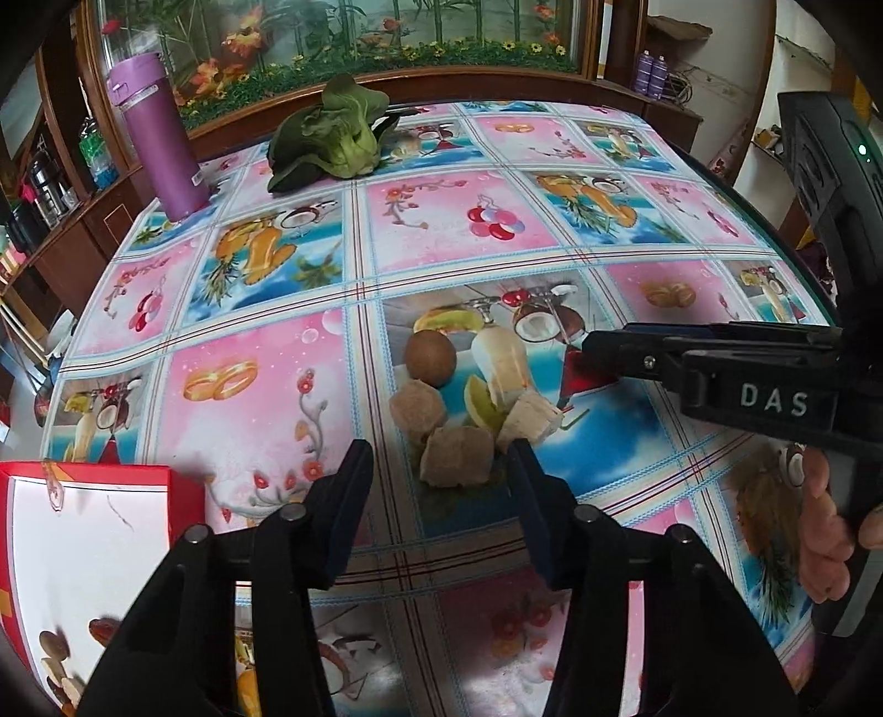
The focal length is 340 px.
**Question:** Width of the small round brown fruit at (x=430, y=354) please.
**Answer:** Somewhere near 2.4 cm.

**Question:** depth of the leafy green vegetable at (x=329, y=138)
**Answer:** 23.2 cm, roughly.

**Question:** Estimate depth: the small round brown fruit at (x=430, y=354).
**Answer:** Its depth is about 14.6 cm.

